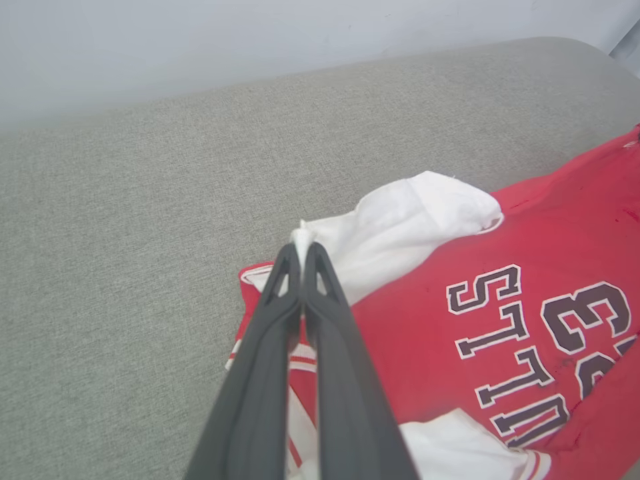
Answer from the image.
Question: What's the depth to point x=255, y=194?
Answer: 28.3 centimetres.

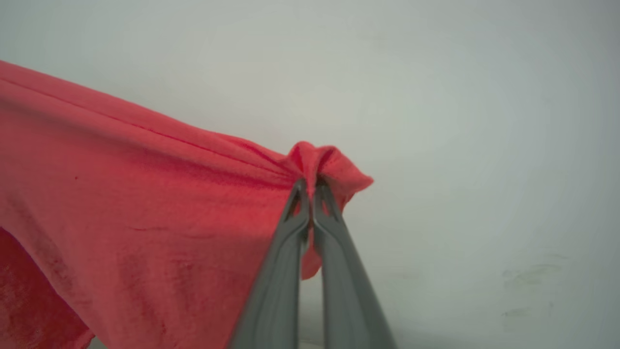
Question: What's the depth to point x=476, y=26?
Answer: 29.0 centimetres.

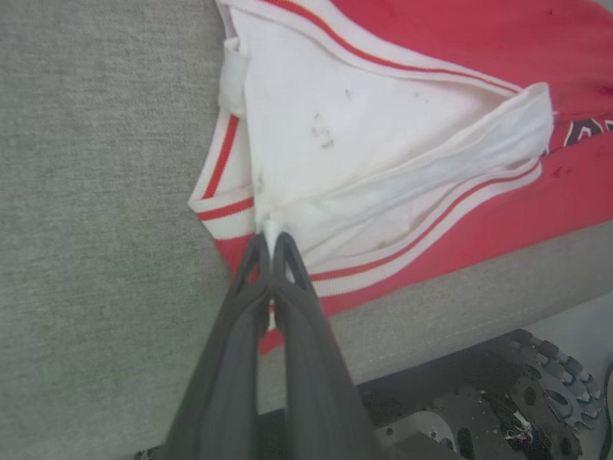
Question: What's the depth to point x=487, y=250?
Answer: 17.5 centimetres.

